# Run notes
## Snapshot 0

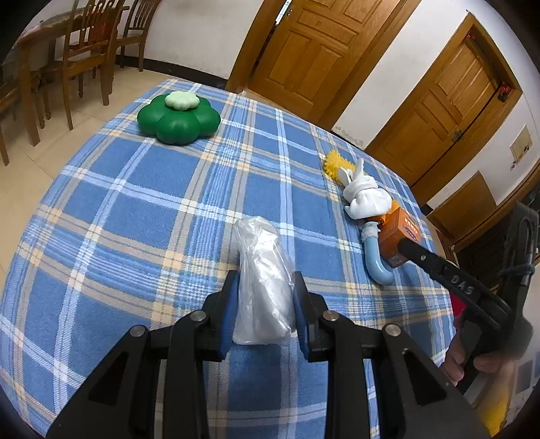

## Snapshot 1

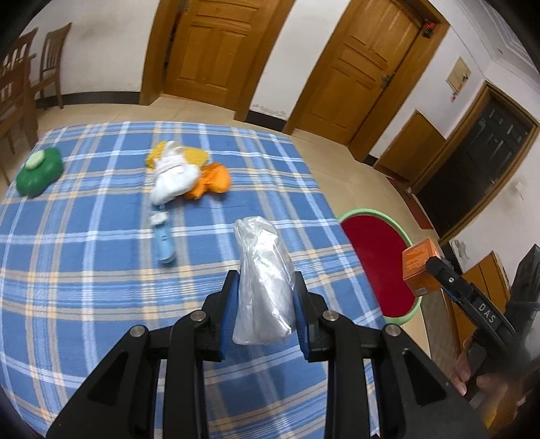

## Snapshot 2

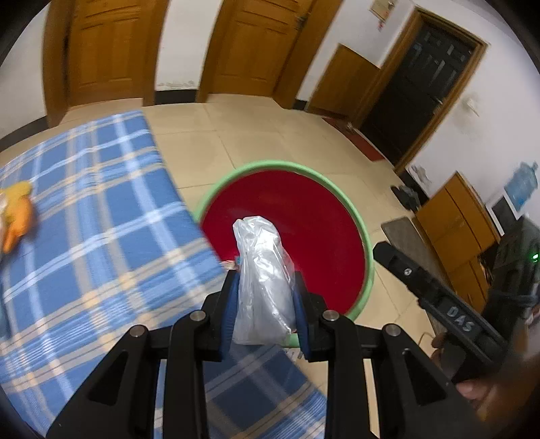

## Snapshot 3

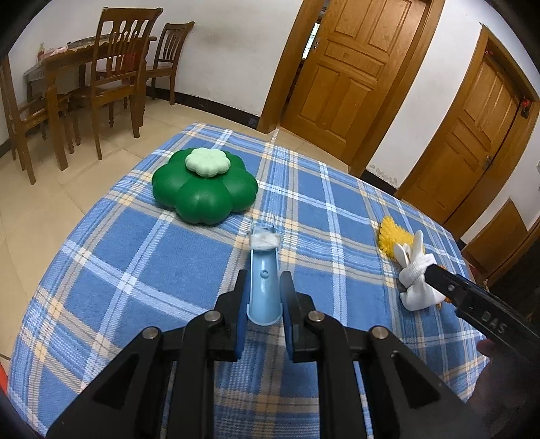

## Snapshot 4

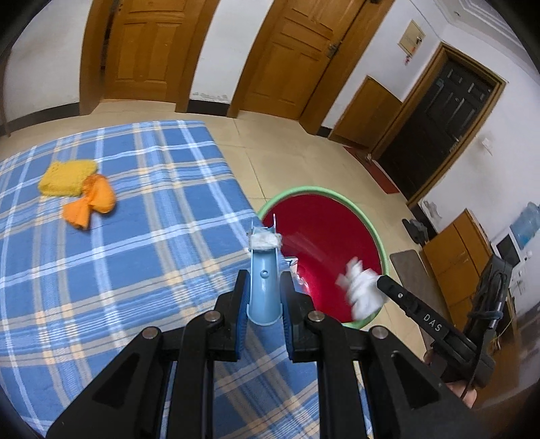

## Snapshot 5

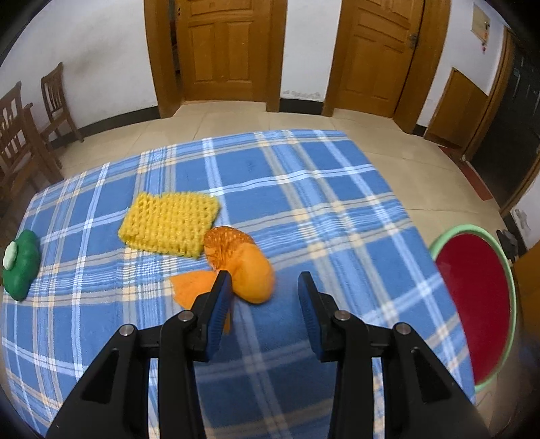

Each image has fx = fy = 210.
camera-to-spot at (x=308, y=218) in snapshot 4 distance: 15.9 in
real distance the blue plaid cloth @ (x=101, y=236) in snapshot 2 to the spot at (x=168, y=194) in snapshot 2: 3.2 in
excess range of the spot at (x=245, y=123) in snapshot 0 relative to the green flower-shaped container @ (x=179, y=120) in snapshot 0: 3.5 in
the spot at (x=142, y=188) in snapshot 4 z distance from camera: 8.3 in
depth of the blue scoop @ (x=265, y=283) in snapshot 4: 4.6 in
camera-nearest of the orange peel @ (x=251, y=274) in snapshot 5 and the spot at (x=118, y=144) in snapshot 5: the orange peel @ (x=251, y=274) in snapshot 5
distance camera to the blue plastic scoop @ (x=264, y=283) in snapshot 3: 4.6 in
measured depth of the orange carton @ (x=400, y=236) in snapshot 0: 7.3 in
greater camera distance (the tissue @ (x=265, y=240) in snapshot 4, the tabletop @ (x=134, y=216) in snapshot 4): the tabletop
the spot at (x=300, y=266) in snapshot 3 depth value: 6.5 in
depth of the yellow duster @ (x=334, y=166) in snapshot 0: 10.3 in
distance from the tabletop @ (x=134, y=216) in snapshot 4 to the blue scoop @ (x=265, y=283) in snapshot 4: 6.4 in
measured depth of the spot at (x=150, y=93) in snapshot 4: 53.2 in
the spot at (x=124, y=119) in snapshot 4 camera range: 44.8 in
